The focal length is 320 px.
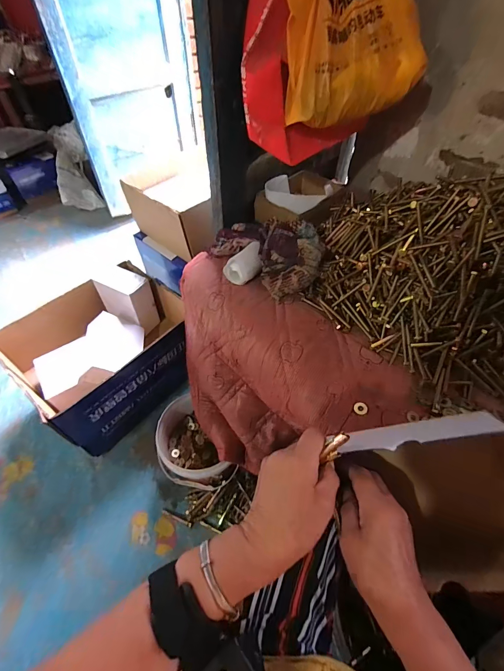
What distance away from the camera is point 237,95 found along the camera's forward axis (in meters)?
0.540

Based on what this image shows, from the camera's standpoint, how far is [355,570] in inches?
11.36

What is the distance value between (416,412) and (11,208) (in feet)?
6.950

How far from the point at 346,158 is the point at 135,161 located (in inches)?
41.83

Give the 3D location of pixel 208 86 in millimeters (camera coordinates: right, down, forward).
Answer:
(-72, -421, 524)

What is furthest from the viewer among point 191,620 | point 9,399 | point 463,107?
point 9,399

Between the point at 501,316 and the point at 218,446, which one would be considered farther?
the point at 218,446

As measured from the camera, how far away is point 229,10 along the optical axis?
0.462m

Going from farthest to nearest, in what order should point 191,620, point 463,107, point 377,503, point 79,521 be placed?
point 79,521, point 463,107, point 377,503, point 191,620

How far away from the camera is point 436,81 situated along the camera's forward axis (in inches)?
24.99

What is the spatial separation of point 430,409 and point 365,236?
32.6 centimetres

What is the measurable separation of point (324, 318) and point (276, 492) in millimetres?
375

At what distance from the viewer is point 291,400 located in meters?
0.536

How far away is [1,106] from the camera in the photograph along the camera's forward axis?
1.734m

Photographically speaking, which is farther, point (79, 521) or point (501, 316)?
point (79, 521)

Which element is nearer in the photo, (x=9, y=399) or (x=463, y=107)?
(x=463, y=107)

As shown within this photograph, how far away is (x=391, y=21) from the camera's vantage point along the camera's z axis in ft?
1.606

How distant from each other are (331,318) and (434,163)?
1.571 ft

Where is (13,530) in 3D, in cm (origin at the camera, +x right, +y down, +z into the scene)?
(-59.3, 48.6, 83.1)

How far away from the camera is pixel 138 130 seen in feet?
4.698

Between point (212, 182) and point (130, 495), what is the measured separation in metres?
0.825

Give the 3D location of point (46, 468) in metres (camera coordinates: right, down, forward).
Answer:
(-0.571, 0.369, 0.923)

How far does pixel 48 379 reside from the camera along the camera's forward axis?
0.799 meters
